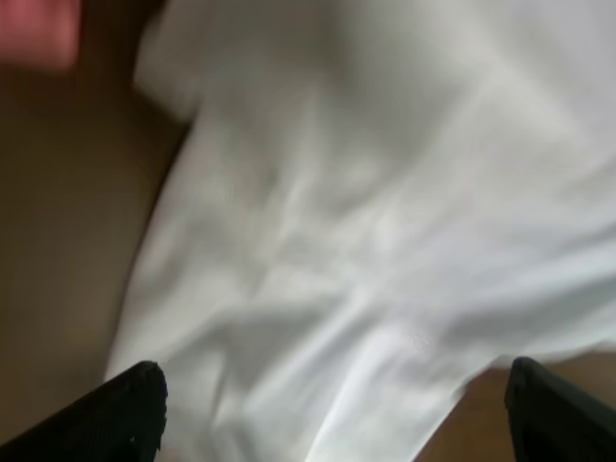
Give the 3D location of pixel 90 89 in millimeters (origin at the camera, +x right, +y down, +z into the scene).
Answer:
(-85, -56, 168)

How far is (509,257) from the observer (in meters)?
0.232

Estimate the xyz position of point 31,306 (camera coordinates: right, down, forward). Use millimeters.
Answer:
(-114, 31, 180)

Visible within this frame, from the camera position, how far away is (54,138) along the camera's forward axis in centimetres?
16.9

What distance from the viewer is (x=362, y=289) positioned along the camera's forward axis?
214 millimetres

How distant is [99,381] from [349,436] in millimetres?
129

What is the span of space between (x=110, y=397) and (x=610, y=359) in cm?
30.7

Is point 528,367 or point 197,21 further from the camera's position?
point 197,21

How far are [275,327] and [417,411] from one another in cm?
10.1

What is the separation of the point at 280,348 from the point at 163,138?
0.111m

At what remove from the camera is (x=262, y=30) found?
0.585 ft

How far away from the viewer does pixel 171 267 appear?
190 mm

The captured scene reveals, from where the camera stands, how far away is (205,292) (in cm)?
19.5

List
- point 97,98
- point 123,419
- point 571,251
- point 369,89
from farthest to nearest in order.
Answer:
point 571,251 → point 369,89 → point 97,98 → point 123,419

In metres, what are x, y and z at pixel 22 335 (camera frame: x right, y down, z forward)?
(-0.119, 0.044, 0.181)

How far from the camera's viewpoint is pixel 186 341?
198mm

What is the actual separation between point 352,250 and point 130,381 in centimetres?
13.9

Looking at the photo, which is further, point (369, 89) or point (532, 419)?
point (369, 89)

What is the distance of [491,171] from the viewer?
0.713 ft

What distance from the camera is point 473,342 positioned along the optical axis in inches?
9.35

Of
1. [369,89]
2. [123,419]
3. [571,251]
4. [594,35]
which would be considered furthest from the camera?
[571,251]

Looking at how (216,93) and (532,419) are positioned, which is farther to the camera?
(216,93)

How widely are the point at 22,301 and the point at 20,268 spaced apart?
0.046 ft
